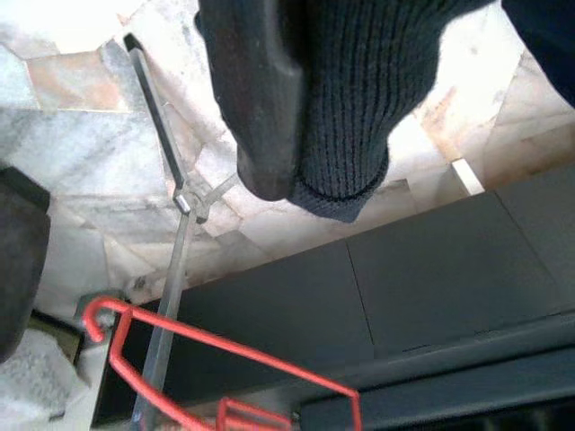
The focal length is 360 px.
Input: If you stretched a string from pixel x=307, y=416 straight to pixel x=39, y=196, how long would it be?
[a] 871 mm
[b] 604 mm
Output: [a] 871 mm
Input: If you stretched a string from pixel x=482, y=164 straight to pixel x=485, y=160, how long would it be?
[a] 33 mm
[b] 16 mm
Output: [b] 16 mm
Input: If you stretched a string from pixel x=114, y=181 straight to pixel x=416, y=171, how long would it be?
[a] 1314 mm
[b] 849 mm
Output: [b] 849 mm
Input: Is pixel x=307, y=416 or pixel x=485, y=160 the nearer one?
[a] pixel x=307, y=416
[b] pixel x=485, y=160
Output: [a] pixel x=307, y=416
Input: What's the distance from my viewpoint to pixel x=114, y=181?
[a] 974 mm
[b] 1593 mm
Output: [a] 974 mm
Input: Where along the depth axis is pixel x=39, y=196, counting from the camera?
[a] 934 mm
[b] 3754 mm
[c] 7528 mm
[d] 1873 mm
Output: [a] 934 mm
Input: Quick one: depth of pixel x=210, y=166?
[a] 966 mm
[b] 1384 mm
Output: [a] 966 mm
